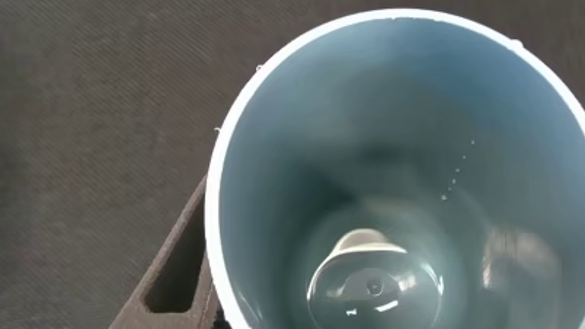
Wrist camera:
camera to the surface at (552, 9) longer than camera to the surface at (51, 3)?
no
Please tell me the depth of the surface at (156, 80) as seen from the camera. [cm] Answer in a sentence.
From where the picture was taken, the surface at (156, 80) is about 20.3 centimeters away.
Distance of the surface at (31, 121) from the lens? [cm] Answer in a sentence.
In this image, the depth of the surface at (31, 121) is roughly 20.7 centimeters.
